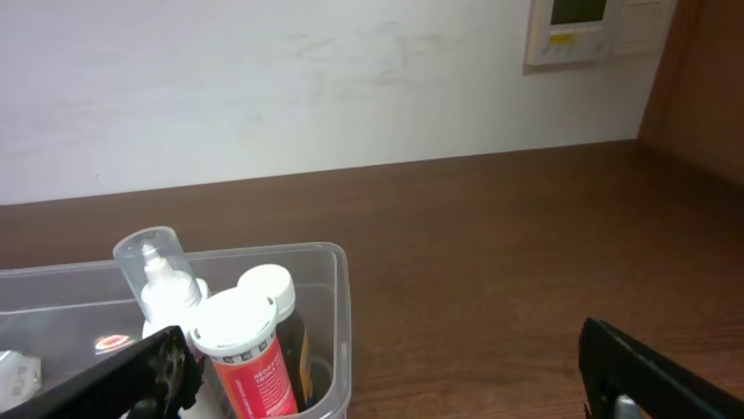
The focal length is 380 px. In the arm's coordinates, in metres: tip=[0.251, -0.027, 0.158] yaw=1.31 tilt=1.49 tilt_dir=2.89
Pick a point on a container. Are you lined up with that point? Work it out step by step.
Container: pixel (68, 304)
Where the gripper would land if it went straight down: below the picture
Error right in the picture ≈ -0.224 m
Error up in the picture ≈ 0.132 m
Picture right, in the arm's axes = (cos(yaw), sin(yaw)) = (cos(1.31), sin(1.31)) = (0.258, 0.966)
Picture up, in the arm's axes = (-sin(yaw), cos(yaw)) = (-0.966, 0.258)
Move = error right * picture right + error up * picture up = -0.224 * (0.258, 0.966) + 0.132 * (-0.966, 0.258) = (-0.185, -0.182) m
Target = tip + move = (0.251, -0.027) + (-0.185, -0.182) = (0.066, -0.209) m
Length of the move = sqrt((-0.185)^2 + (-0.182)^2) = 0.260 m
Lined up (within 0.02 m)? 0.260 >= 0.02, so no
